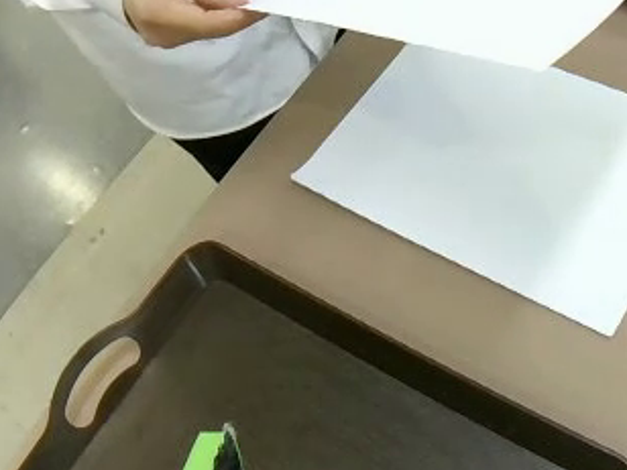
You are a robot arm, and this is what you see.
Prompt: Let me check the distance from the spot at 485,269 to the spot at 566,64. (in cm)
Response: 22.1 centimetres

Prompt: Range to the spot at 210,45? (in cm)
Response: 76.0 centimetres

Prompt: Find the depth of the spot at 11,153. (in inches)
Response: 85.4 inches

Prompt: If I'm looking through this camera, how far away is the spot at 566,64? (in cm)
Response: 62.1 centimetres

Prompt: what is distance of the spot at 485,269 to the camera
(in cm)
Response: 53.9 centimetres

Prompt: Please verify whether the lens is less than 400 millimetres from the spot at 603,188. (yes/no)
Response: no

